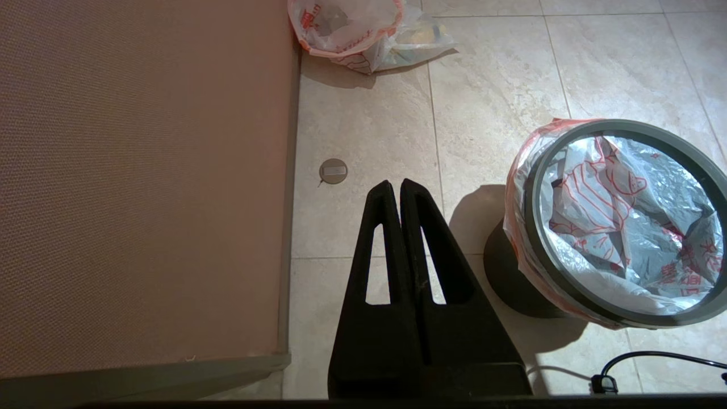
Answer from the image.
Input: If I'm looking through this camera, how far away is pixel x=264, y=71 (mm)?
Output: 577 mm
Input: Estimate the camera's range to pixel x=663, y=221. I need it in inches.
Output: 18.4 in
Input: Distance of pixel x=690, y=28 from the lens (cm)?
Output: 90.6 cm
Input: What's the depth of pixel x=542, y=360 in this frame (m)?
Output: 0.622 m
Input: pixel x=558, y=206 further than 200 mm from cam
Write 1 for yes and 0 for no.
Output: 1
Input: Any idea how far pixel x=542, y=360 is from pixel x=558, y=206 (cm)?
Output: 30.7 cm
